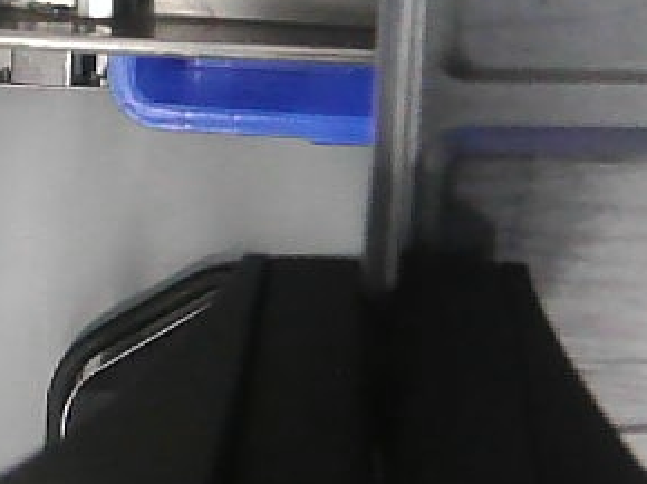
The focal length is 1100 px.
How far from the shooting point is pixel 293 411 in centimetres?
9.5

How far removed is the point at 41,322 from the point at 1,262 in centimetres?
6.3

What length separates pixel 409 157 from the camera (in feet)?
0.42

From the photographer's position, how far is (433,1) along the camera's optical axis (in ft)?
0.41

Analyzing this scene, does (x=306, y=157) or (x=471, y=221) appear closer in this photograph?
(x=471, y=221)

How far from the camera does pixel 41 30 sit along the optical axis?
0.25 metres

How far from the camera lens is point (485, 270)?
0.12 meters

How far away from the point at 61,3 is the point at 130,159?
75.8 cm

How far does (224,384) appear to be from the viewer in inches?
3.75

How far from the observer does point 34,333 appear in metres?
0.99

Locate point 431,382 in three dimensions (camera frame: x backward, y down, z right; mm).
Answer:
(-97, 12, 9)

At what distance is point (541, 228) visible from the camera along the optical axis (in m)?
0.14

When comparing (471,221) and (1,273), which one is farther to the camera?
(1,273)

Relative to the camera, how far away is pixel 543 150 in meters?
0.13

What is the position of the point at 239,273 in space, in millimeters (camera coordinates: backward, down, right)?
(-120, 3, -9)

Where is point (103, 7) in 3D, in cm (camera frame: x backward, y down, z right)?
(-26.2, -5.6, -5.3)

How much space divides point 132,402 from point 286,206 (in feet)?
3.00

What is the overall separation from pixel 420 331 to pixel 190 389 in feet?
0.08

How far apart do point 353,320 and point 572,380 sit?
0.074 feet

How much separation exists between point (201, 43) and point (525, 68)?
0.14m
